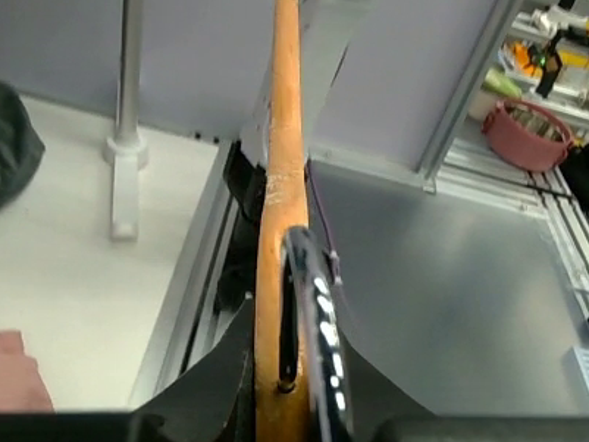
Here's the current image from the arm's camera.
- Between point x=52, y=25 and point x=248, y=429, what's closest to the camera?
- point x=248, y=429
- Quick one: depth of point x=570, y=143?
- 1080mm
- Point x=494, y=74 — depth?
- 1187mm
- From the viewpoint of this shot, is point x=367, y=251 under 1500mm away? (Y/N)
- Y
